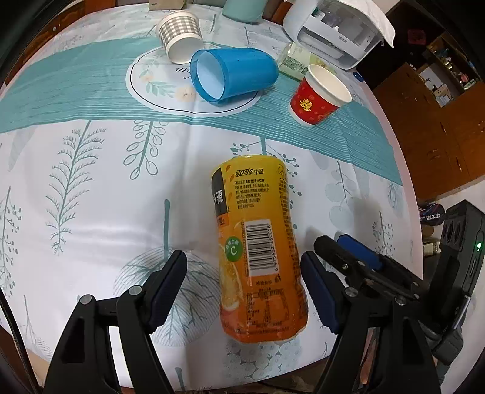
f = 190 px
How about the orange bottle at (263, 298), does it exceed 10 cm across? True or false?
false

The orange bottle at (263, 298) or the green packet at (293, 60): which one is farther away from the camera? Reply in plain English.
The green packet, it's more distant.

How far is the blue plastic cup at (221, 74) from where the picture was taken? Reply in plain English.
16.0 cm or so.

